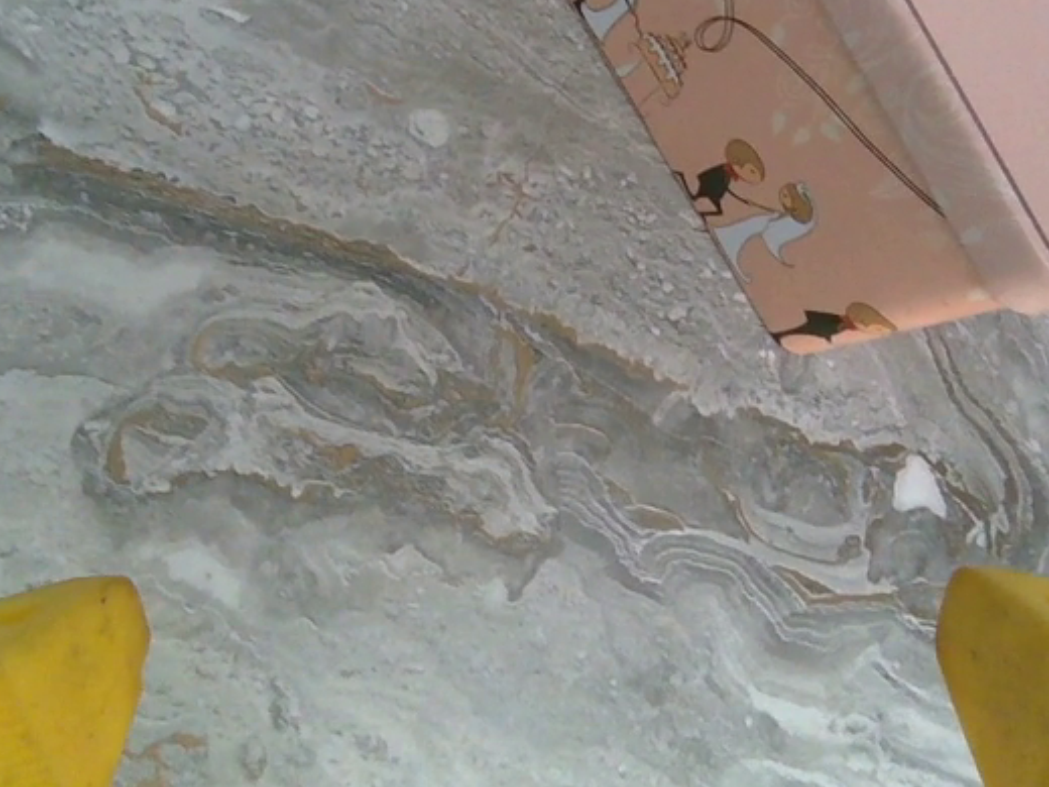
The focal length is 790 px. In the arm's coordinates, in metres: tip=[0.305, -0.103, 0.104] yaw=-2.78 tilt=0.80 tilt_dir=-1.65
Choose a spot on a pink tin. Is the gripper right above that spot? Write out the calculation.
Pink tin: pixel (882, 45)
Going straight down, the gripper lands at: (371, 578)
Gap right in the picture ≈ 0.078 m
Gap up in the picture ≈ 0.103 m
Picture right, in the arm's axes = (cos(yaw), sin(yaw)) = (cos(-2.78), sin(-2.78)) = (-0.935, -0.354)
Picture up, in the arm's axes = (-sin(yaw), cos(yaw)) = (0.354, -0.935)
Move = gap right × picture right + gap up × picture up = 0.078 × (-0.935, -0.354) + 0.103 × (0.354, -0.935) = (-0.036, -0.124) m
Goal = tip + move = (0.305, -0.103) + (-0.036, -0.124) = (0.269, -0.227) m
Length of the move = √((-0.036)² + (-0.124)²) = 0.129 m
Lined up (within 0.02 m)? 0.129 ≥ 0.02, so no
